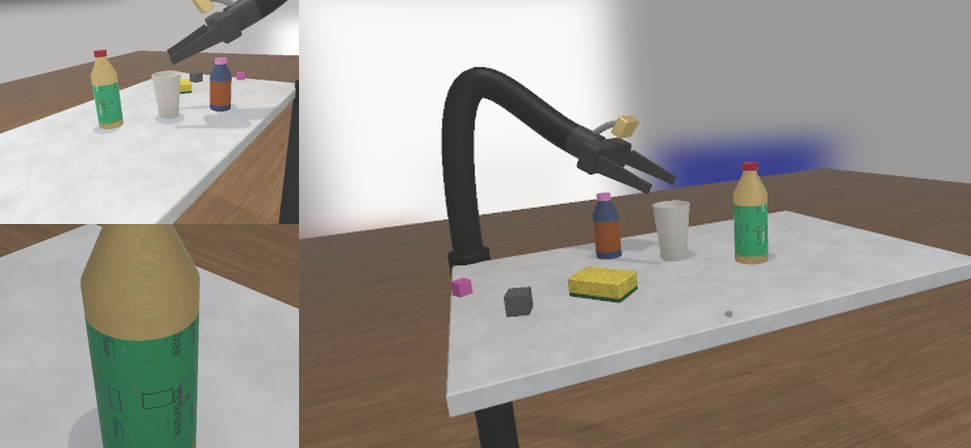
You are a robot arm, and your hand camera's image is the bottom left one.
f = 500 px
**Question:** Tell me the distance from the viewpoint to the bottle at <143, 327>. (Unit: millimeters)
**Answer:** 246

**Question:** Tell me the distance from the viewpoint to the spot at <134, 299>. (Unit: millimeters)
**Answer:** 239

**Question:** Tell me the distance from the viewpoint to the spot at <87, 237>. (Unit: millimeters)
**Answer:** 619

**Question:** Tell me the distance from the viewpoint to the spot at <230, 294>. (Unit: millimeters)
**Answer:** 499

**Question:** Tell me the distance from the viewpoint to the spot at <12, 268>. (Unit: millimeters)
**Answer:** 560

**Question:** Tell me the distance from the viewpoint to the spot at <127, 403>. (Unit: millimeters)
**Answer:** 278

